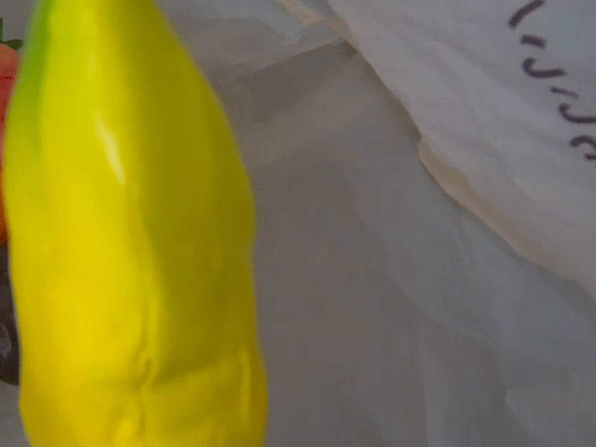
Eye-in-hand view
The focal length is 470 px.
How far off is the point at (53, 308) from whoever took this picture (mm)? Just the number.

53

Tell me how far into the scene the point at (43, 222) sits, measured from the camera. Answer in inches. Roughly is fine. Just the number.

2

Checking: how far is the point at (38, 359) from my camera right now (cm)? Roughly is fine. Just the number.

6

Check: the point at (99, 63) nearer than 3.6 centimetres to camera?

No

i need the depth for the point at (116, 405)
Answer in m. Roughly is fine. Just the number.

0.05

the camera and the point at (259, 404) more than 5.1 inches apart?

No

